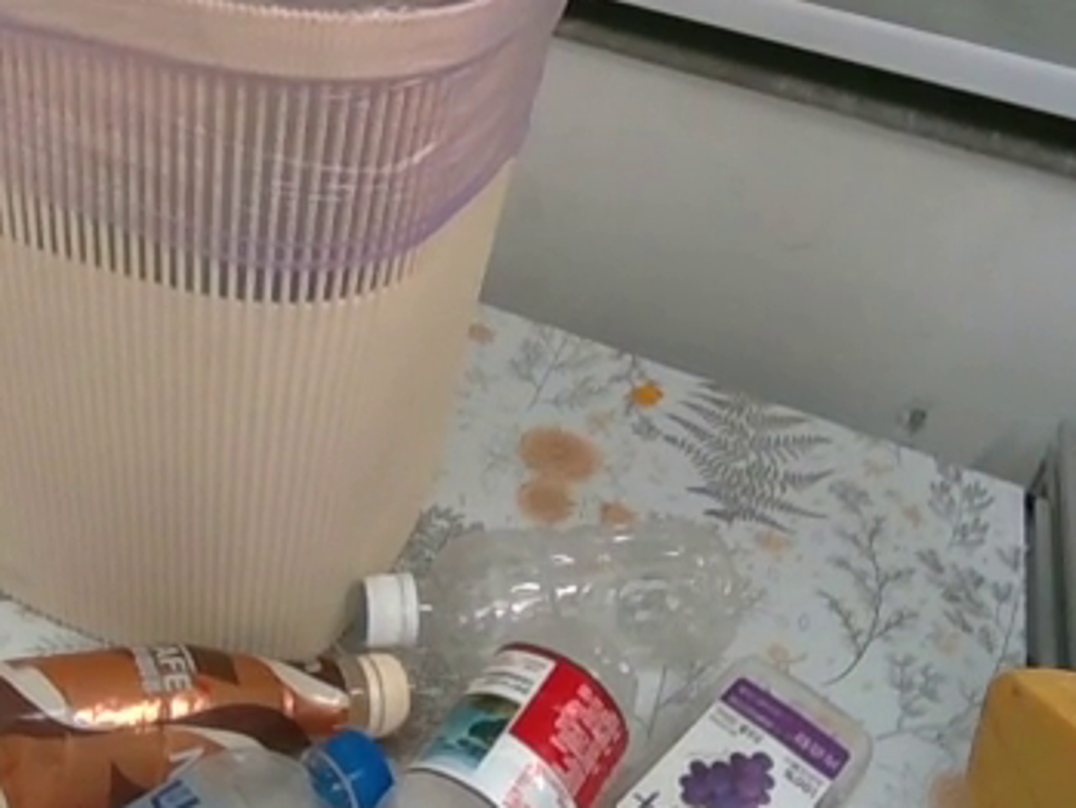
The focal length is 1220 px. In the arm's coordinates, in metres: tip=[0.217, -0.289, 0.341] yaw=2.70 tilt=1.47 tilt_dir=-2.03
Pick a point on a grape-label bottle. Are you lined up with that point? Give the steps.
Grape-label bottle: at (738, 803)
Spot straight below the gripper: below the picture
Offset right in the picture ≈ 0.137 m
Offset up in the picture ≈ 0.221 m
Picture right, in the arm's axes = (cos(yaw), sin(yaw)) = (cos(2.70), sin(2.70)) = (-0.904, 0.427)
Picture up, in the arm's axes = (-sin(yaw), cos(yaw)) = (-0.427, -0.904)
Move = offset right · picture right + offset up · picture up = 0.137 · (-0.904, 0.427) + 0.221 · (-0.427, -0.904) = (-0.218, -0.141) m
Goal = tip + move = (0.217, -0.289) + (-0.218, -0.141) = (-0.001, -0.430) m
Length of the move = √((-0.218)² + (-0.141)²) = 0.260 m
Lined up (within 0.02 m)? 0.260 ≥ 0.02, so no
